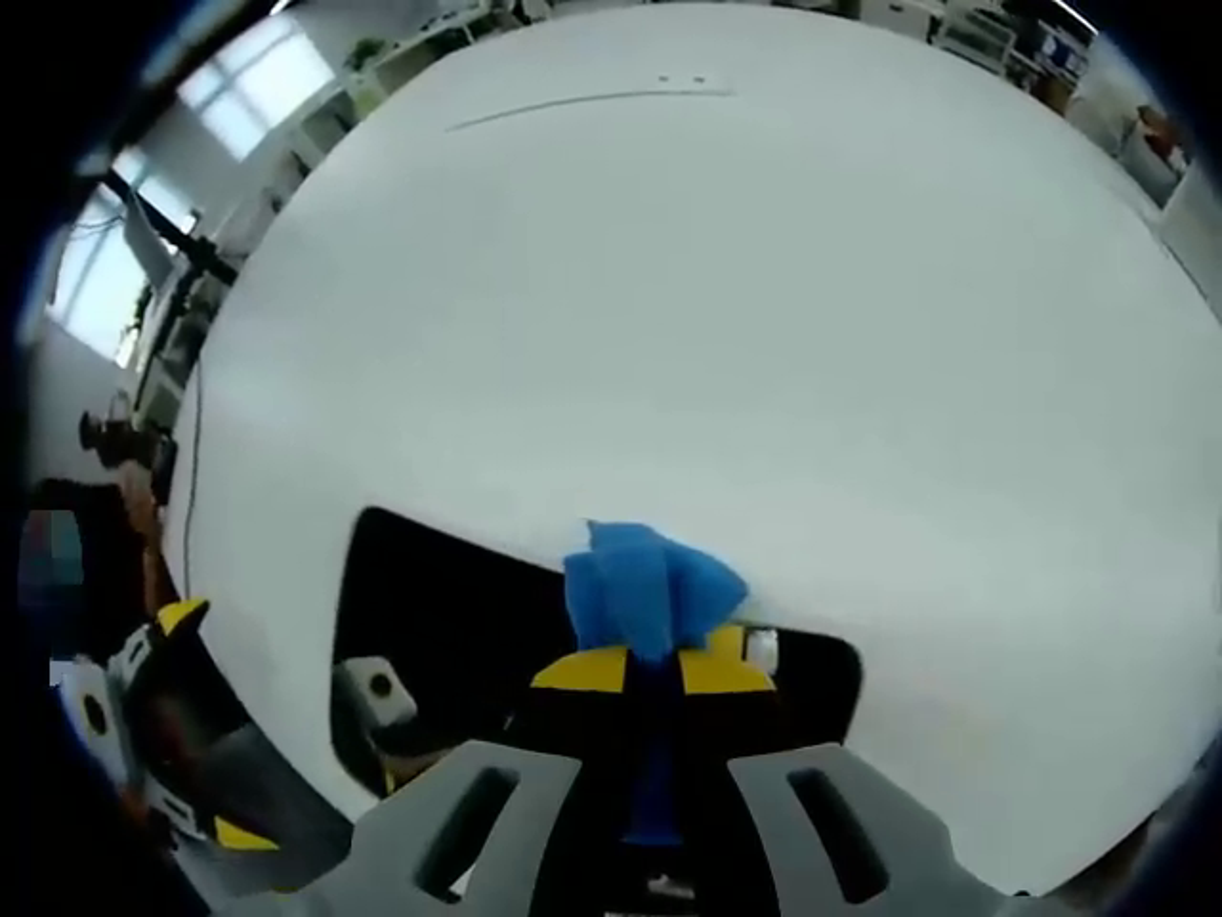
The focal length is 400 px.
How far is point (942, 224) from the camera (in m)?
0.163
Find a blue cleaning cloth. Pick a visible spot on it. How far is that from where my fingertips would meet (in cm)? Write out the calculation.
Where the fingertips would meet: at (667, 630), depth: about 12.8 cm
Blue cleaning cloth: at (642, 591), depth: about 11.2 cm
Forward = object depth - fingertip depth = 11.2 - 12.8 = -1.6 cm
Right of the fingertips: about -0.9 cm
Down from the fingertips: about -1.9 cm
Straight-line distance = sqrt(forward^2 + right^2 + down^2) = sqrt((-1.6)^2 + (-0.9)^2 + (-1.9)^2) = 2.6 cm
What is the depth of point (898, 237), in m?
0.165
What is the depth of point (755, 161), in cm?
19.5
